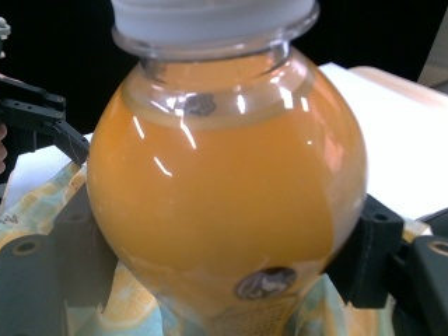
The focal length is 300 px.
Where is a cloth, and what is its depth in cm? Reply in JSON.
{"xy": [129, 318], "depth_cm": 20.8}
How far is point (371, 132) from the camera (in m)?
0.336
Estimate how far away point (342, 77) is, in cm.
44.9
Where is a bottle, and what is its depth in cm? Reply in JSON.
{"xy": [226, 177], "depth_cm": 5.3}
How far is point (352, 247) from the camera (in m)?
0.075
